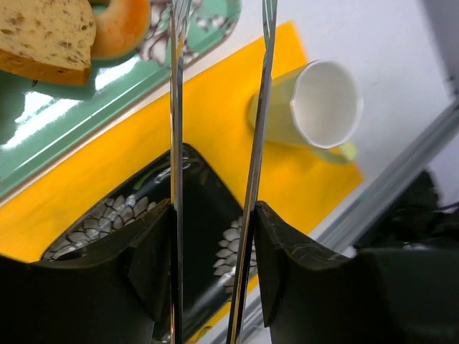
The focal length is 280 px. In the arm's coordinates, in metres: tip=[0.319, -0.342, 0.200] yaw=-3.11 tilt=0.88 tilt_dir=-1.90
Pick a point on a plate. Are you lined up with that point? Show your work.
Plate: at (212, 213)
Where the gripper would land if it went straight down: (159, 179)
Gap right in the image ~ 0.065 m
Gap up in the image ~ -0.044 m
Image right, in the arm's axes = (cos(yaw), sin(yaw)) = (cos(-3.11), sin(-3.11)) = (-1.000, -0.032)
Image up, in the arm's axes = (-sin(yaw), cos(yaw)) = (0.032, -1.000)
Move = gap right * image right + gap up * image up = 0.065 * (-1.000, -0.032) + (-0.044) * (0.032, -1.000) = (-0.066, 0.042) m
Target = tip + move = (0.319, -0.342) + (-0.066, 0.042) = (0.253, -0.300) m
Length of the move = sqrt((-0.066)**2 + 0.042**2) = 0.078 m
Lined up (within 0.02 m)? 0.078 >= 0.02, so no
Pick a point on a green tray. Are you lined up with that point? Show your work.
Green tray: at (45, 117)
Where the gripper would land if it went straight down: (159, 179)
Gap right in the image ~ -0.106 m
Gap up in the image ~ 0.062 m
Image right, in the arm's axes = (cos(yaw), sin(yaw)) = (cos(-3.11), sin(-3.11)) = (-1.000, -0.032)
Image up, in the arm's axes = (-sin(yaw), cos(yaw)) = (0.032, -1.000)
Move = gap right * image right + gap up * image up = -0.106 * (-1.000, -0.032) + 0.062 * (0.032, -1.000) = (0.108, -0.059) m
Target = tip + move = (0.319, -0.342) + (0.108, -0.059) = (0.427, -0.401) m
Length of the move = sqrt(0.108**2 + (-0.059)**2) = 0.123 m
Lined up (within 0.02 m)? 0.123 >= 0.02, so no
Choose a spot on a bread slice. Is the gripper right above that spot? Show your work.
Bread slice: at (46, 35)
Where the gripper would land if it went straight down: (159, 179)
Gap right in the image ~ -0.089 m
Gap up in the image ~ 0.113 m
Image right, in the arm's axes = (cos(yaw), sin(yaw)) = (cos(-3.11), sin(-3.11)) = (-1.000, -0.032)
Image up, in the arm's axes = (-sin(yaw), cos(yaw)) = (0.032, -1.000)
Move = gap right * image right + gap up * image up = -0.089 * (-1.000, -0.032) + 0.113 * (0.032, -1.000) = (0.093, -0.110) m
Target = tip + move = (0.319, -0.342) + (0.093, -0.110) = (0.412, -0.452) m
Length of the move = sqrt(0.093**2 + (-0.110)**2) = 0.144 m
Lined up (within 0.02 m)? 0.144 >= 0.02, so no
